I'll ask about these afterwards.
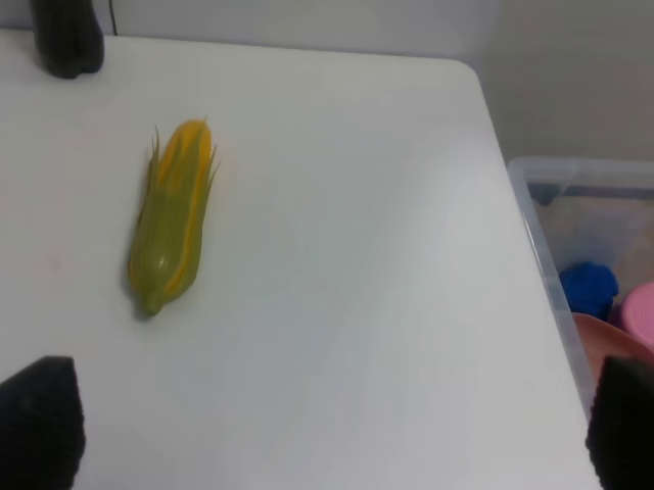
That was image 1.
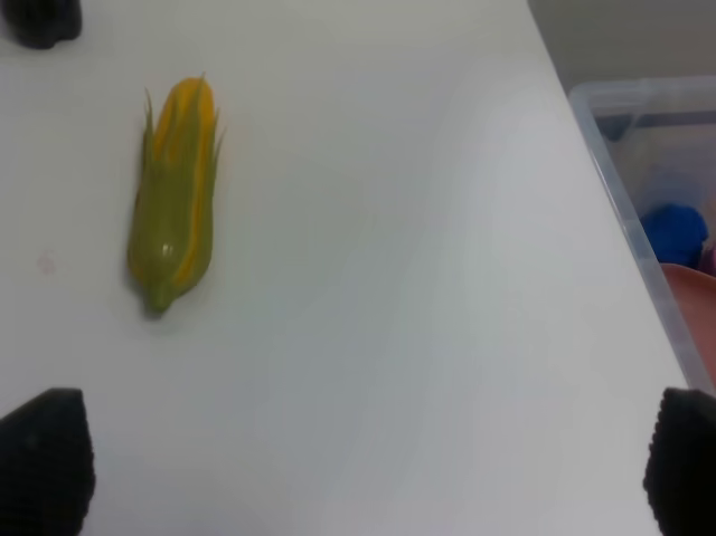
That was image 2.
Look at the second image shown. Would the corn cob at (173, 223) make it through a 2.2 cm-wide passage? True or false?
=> False
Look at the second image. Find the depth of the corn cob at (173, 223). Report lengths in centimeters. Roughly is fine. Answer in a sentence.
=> The camera's distance to the corn cob at (173, 223) comes out to 41 cm.
